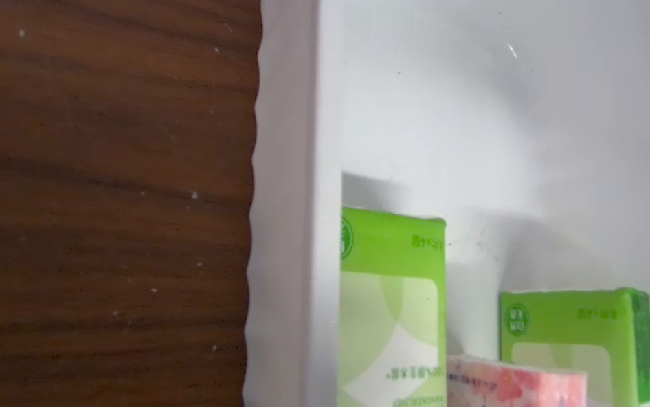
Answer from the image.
how far away is the surface at (533, 69) from the camera in this shot
8.5 inches

Going by depth from the camera, is the surface at (474, 322) the nearer one relative to the surface at (158, 144)? (Y/N)
N

Check whether the distance from the camera to the surface at (526, 383) exceeds 3.1 inches. (Y/N)
Y

Distance of the surface at (147, 281) from the lens?
5.1 inches

